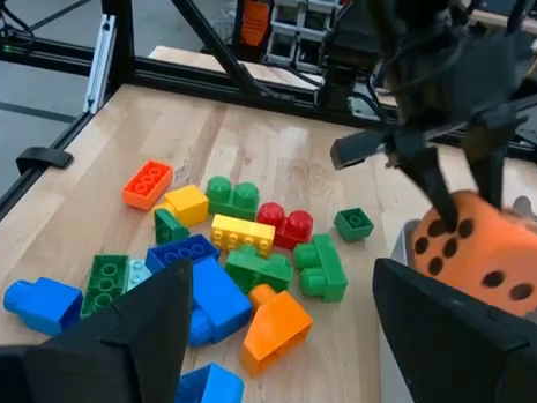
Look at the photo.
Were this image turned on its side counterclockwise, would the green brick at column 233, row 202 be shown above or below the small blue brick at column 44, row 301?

Above.

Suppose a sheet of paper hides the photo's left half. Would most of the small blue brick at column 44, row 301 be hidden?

Yes.

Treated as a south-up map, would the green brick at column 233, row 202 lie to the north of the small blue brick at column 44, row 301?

No.

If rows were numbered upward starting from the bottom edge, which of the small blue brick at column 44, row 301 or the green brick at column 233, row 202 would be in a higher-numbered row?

The green brick.

